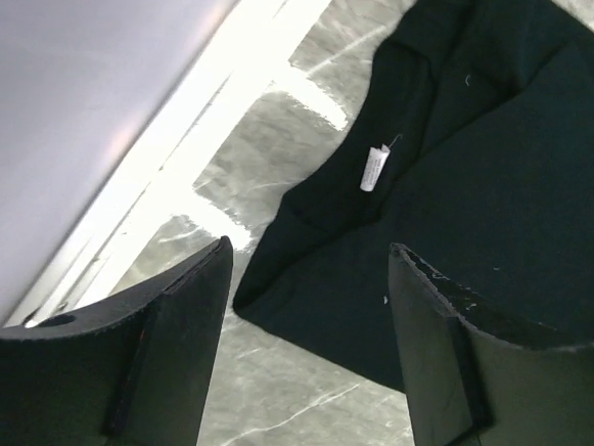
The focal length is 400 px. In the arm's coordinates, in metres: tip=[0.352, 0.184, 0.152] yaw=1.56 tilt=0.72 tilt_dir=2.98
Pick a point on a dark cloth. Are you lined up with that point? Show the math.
Dark cloth: pixel (516, 182)
Where the gripper would land if it went straight down: (293, 195)
Error right in the picture ≈ 0.164 m
Error up in the picture ≈ 0.009 m
Picture right, in the arm's axes = (cos(yaw), sin(yaw)) = (cos(1.56), sin(1.56)) = (0.011, 1.000)
Picture up, in the arm's axes = (-sin(yaw), cos(yaw)) = (-1.000, 0.011)
Move = error right * picture right + error up * picture up = 0.164 * (0.011, 1.000) + 0.009 * (-1.000, 0.011) = (-0.007, 0.164) m
New position = tip + move = (0.352, 0.184) + (-0.007, 0.164) = (0.345, 0.348) m
Length of the move = sqrt((-0.007)^2 + 0.164^2) = 0.164 m
Lined up (within 0.02 m)? 0.164 >= 0.02, so no
